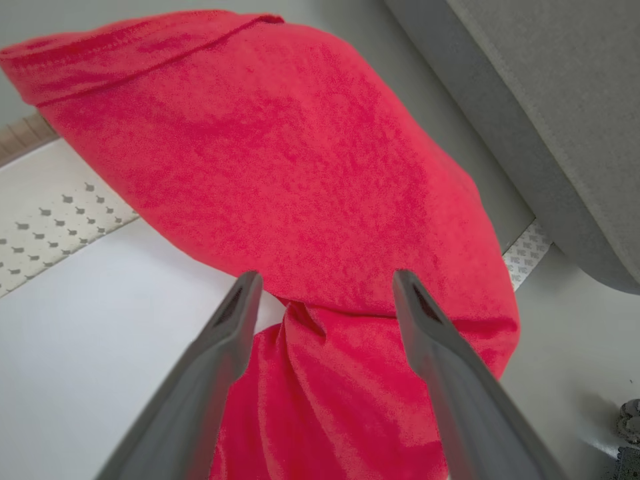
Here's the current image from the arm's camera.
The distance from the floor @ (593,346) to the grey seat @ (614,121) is 12.3 inches.
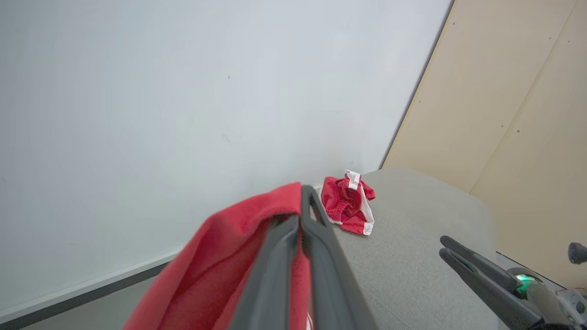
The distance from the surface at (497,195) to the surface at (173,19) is 65.9 inches.
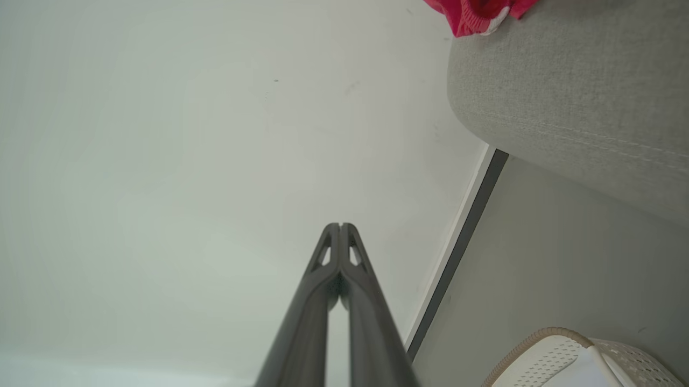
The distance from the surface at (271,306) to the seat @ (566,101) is 33.2 inches.
